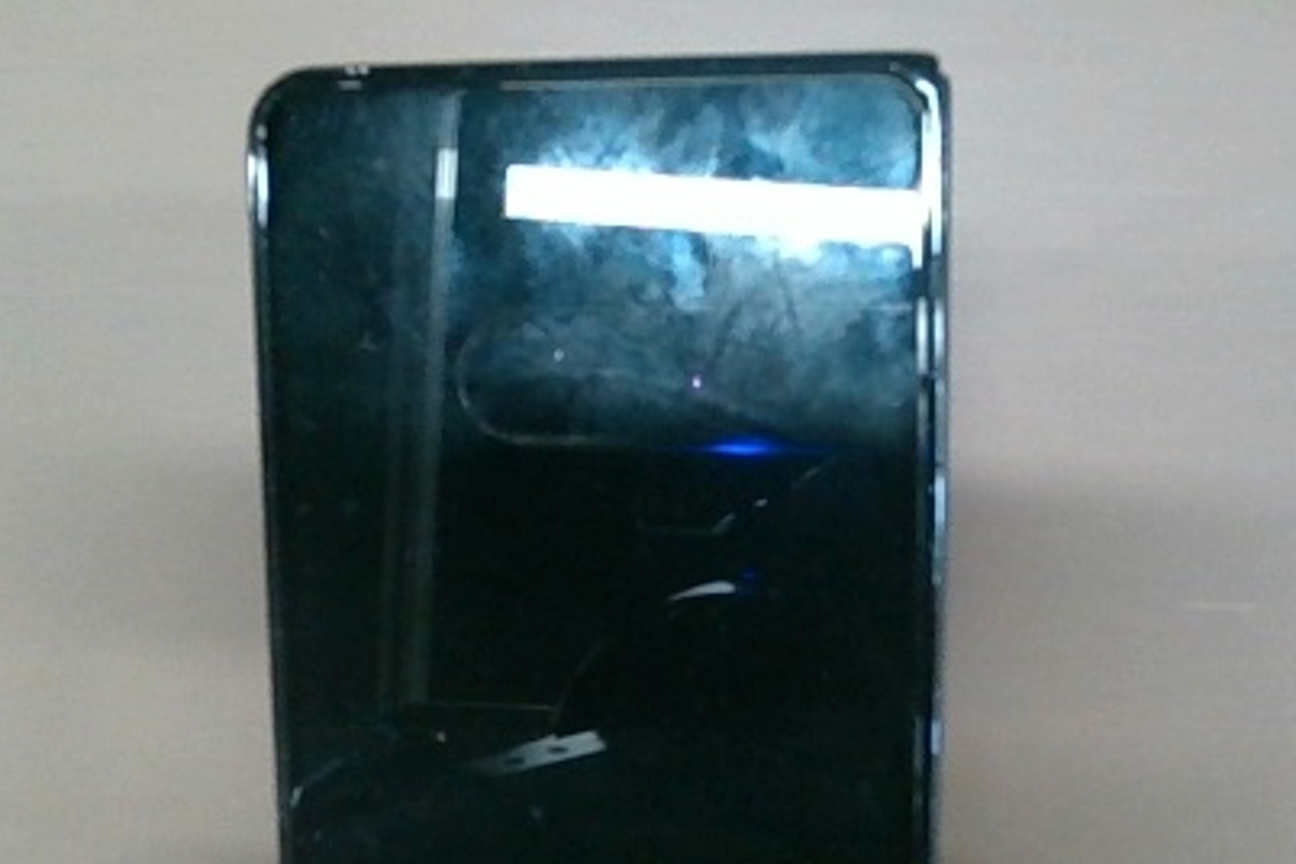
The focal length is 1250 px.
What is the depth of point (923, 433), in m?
0.123
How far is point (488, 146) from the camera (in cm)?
12.2
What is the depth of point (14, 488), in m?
0.198
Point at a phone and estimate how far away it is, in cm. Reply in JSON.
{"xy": [607, 317], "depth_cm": 12.3}
